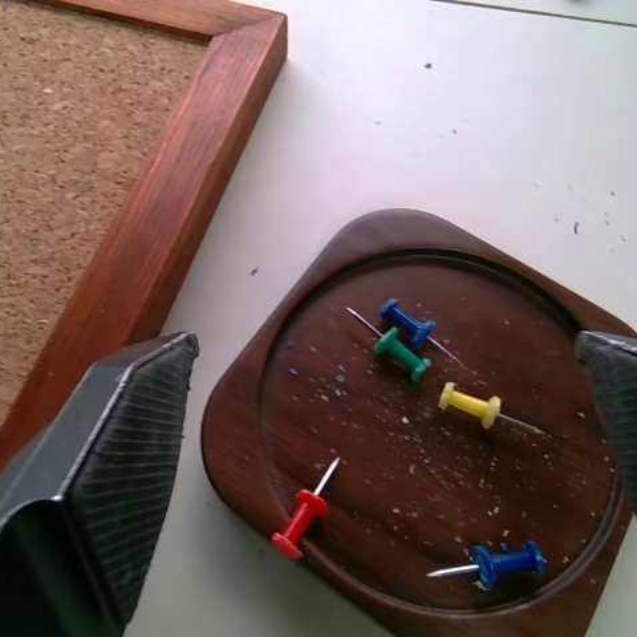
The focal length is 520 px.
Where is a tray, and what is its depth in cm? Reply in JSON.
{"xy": [231, 425], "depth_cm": 12.3}
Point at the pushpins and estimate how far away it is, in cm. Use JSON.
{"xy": [469, 402], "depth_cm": 12.6}
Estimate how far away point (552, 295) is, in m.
0.138
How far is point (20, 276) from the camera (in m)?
0.130
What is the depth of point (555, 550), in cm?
11.8
